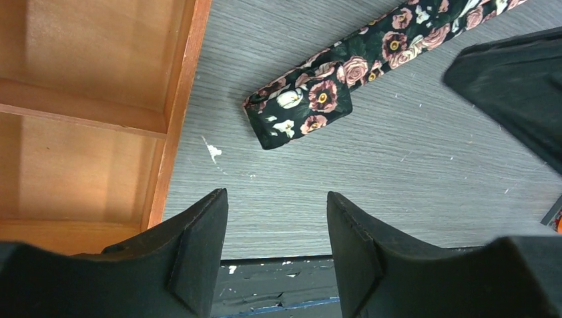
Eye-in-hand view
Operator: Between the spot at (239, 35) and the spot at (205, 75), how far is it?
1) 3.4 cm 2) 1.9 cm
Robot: 1
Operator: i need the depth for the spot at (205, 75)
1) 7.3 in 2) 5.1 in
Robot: 1
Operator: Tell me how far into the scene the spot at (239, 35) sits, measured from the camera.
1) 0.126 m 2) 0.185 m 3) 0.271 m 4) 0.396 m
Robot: 2
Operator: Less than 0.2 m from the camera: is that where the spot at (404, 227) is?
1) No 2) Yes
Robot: 1
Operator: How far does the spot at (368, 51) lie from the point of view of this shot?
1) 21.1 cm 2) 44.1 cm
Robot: 1
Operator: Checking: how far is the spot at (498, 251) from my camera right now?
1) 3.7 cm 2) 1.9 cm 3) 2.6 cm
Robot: 1
